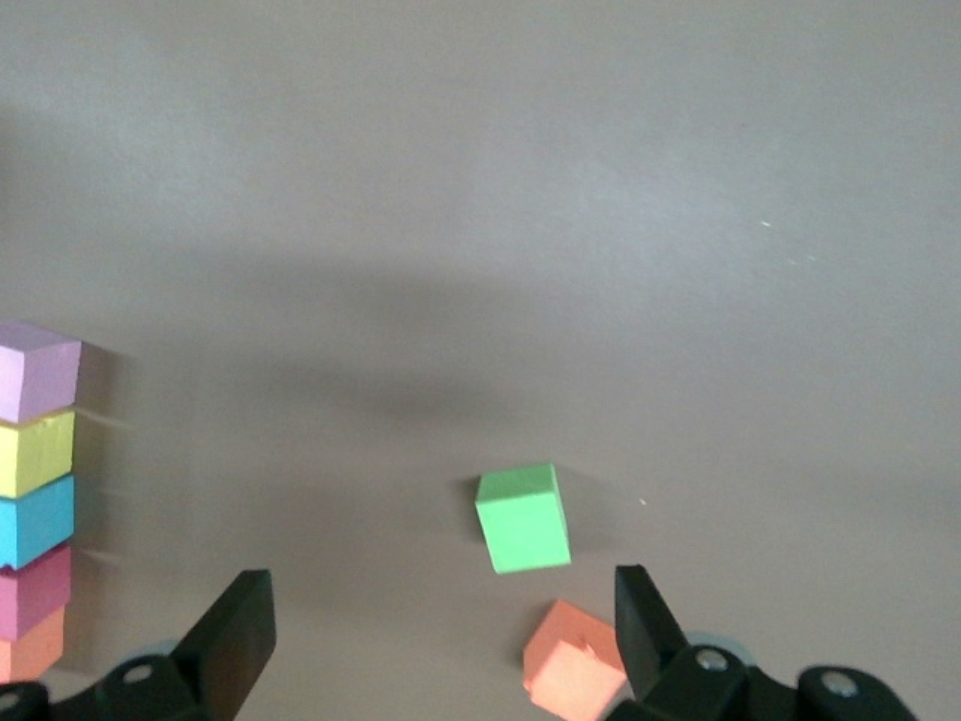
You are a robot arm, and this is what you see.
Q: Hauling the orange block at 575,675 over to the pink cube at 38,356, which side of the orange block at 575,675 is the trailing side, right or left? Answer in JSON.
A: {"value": "right"}
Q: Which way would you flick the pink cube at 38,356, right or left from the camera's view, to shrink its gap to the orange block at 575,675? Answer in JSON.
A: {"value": "right"}
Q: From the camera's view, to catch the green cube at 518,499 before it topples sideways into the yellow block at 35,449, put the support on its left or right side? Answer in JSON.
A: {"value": "left"}
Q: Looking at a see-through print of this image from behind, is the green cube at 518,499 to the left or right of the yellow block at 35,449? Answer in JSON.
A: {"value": "left"}
